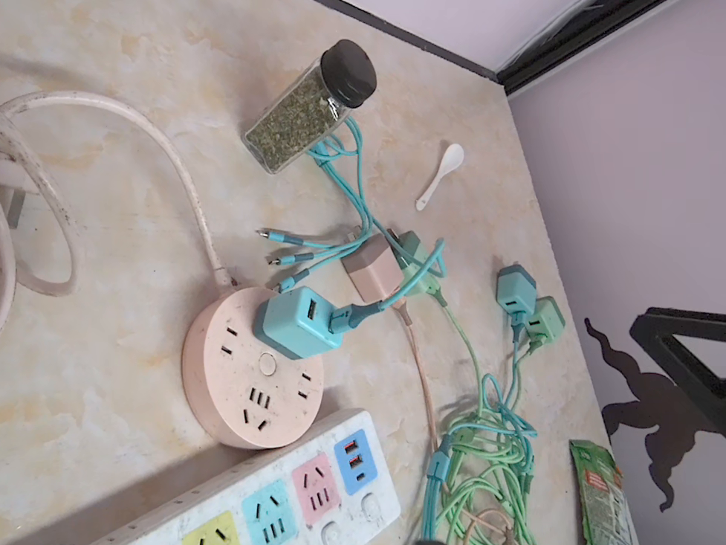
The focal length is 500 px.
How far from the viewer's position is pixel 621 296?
2.692ft

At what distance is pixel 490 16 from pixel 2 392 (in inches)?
29.79

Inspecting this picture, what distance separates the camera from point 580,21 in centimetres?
83.9

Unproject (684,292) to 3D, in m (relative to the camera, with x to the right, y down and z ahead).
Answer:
(0.403, 0.027, 0.776)

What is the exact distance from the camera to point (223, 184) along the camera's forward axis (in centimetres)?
37.7

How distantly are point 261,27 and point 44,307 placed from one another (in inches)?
12.85

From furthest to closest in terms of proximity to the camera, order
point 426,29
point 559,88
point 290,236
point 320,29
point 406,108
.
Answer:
point 559,88
point 426,29
point 406,108
point 320,29
point 290,236

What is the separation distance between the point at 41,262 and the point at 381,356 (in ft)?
0.967

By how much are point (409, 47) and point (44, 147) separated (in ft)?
1.627

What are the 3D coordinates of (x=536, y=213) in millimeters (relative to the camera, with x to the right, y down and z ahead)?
(234, -78, 799)

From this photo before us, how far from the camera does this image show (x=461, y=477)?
0.497m

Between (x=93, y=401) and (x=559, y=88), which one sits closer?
(x=93, y=401)

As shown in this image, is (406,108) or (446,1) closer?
(406,108)

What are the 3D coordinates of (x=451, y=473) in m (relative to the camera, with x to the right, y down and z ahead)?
(0.073, 0.169, 0.472)

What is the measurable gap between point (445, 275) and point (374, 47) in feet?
0.850

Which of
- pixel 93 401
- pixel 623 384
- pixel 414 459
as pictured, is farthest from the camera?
pixel 623 384

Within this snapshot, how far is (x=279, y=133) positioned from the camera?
15.19 inches

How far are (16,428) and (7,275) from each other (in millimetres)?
77

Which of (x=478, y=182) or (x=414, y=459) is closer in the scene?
(x=414, y=459)

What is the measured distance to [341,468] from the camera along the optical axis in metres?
0.347

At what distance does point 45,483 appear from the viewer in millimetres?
228

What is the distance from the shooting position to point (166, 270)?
31.8cm

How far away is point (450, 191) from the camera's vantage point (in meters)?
0.637
